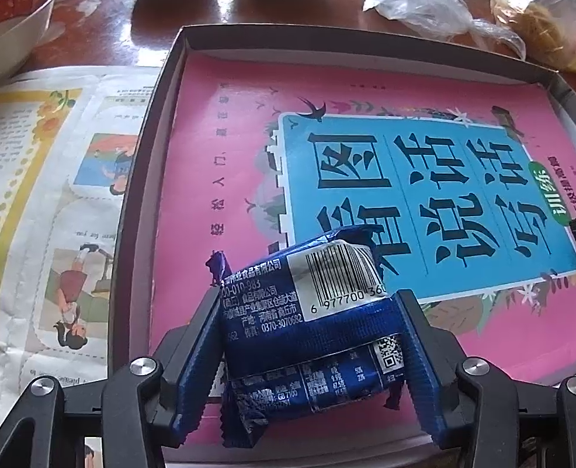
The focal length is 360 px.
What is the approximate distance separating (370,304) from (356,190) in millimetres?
81

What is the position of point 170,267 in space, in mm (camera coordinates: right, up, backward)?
(-48, -14, -141)

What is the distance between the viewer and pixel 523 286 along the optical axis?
0.150m

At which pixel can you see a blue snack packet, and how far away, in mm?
(312, 329), 102 mm

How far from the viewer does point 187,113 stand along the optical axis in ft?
0.595

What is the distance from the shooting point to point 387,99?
212mm

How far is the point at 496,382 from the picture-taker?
0.066m

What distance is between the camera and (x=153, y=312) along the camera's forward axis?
0.426 ft

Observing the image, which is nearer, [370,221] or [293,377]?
[293,377]

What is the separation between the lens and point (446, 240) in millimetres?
160

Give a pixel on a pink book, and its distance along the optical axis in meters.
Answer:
(228,154), 0.174 meters

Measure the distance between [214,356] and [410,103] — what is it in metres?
0.192

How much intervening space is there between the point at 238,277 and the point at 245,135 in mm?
95

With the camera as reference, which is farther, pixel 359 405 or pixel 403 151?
pixel 403 151

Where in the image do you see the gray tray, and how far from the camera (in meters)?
(146, 154), 0.143 meters

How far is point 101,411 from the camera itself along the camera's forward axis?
0.068m

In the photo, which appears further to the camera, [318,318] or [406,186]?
[406,186]

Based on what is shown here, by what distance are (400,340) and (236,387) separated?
0.049m

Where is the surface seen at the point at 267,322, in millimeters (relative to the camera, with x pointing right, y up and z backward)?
(-6, -26, -104)

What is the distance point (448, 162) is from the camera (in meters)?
0.187
